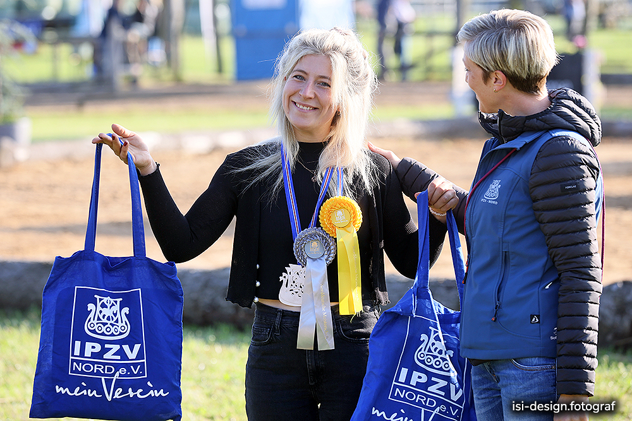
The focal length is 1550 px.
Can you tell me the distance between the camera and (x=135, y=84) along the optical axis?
43.8 meters

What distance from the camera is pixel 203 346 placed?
393 inches

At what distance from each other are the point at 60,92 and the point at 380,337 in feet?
124

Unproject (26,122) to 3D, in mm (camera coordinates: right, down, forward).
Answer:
(-4530, -1373, 24172)

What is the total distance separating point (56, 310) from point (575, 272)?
1.73 metres

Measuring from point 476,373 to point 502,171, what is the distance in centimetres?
67

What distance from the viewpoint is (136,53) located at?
153 feet

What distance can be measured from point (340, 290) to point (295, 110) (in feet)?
2.22

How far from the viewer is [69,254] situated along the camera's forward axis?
13789mm

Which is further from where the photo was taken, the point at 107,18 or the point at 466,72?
the point at 107,18

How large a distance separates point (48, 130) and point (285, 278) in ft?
79.0

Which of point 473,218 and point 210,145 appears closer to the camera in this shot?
point 473,218

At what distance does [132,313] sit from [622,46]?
176 ft

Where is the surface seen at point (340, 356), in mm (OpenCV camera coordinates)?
(83, 495, 5242)

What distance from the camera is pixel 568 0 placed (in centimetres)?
4875

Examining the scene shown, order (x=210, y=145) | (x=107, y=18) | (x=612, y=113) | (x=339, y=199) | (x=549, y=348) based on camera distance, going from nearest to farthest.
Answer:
(x=549, y=348), (x=339, y=199), (x=210, y=145), (x=612, y=113), (x=107, y=18)

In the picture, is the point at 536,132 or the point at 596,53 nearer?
the point at 536,132

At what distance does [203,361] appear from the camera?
31.1 feet

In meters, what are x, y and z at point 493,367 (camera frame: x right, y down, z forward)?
(0.53, 0.46, 4.58)

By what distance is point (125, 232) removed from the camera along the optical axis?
15797mm

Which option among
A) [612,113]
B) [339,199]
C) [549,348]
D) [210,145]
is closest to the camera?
[549,348]

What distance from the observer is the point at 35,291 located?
36.8ft

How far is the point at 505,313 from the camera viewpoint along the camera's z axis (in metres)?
4.41
